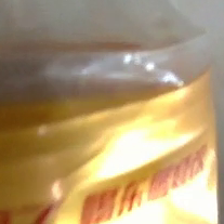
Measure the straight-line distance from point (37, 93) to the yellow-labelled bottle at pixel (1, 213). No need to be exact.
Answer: Roughly 1 inch.
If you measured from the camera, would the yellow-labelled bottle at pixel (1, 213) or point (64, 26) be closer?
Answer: The yellow-labelled bottle at pixel (1, 213).
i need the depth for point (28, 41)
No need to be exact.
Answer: Roughly 3 inches.
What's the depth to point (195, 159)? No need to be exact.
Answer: Roughly 3 inches.
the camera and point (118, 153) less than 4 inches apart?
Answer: Yes.
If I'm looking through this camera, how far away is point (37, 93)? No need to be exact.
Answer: Roughly 3 inches.
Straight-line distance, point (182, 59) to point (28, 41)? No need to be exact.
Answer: Roughly 1 inch.
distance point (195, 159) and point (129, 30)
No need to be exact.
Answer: Roughly 1 inch.
